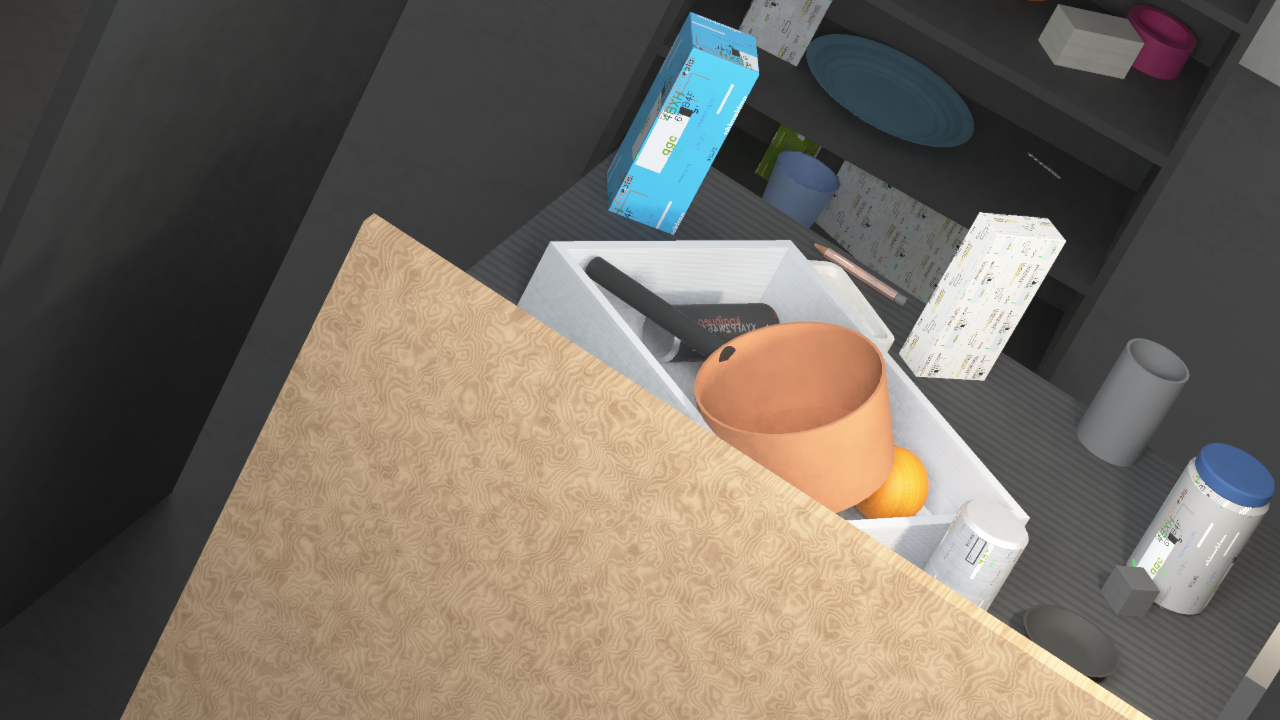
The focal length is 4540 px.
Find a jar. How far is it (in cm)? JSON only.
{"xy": [1203, 526], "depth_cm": 416.1}
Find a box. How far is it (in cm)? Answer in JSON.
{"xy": [682, 123], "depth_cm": 431.7}
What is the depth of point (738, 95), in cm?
430.2
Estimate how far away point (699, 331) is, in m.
4.065
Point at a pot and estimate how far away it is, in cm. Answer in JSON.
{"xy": [786, 396], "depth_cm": 410.4}
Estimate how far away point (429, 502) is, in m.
3.810
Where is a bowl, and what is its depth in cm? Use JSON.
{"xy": [1072, 640], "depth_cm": 409.3}
